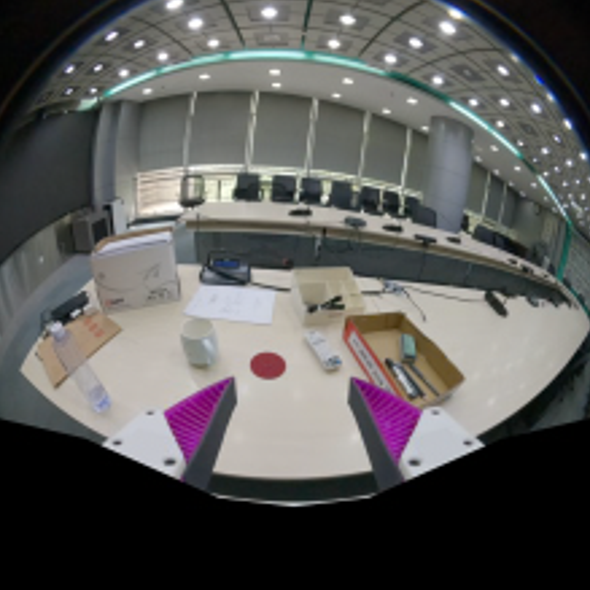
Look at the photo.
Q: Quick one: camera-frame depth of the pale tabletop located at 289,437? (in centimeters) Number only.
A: 41.0
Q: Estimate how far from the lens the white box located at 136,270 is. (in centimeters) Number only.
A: 63.1
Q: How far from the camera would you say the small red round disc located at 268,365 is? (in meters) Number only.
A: 0.579
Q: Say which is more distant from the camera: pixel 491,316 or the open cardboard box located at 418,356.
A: pixel 491,316
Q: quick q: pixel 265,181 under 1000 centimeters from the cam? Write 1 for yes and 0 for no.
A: 1
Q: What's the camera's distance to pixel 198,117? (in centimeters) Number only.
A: 366.2
